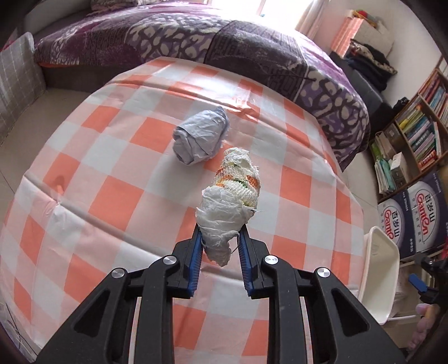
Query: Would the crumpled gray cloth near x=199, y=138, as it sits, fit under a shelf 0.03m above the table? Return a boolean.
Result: False
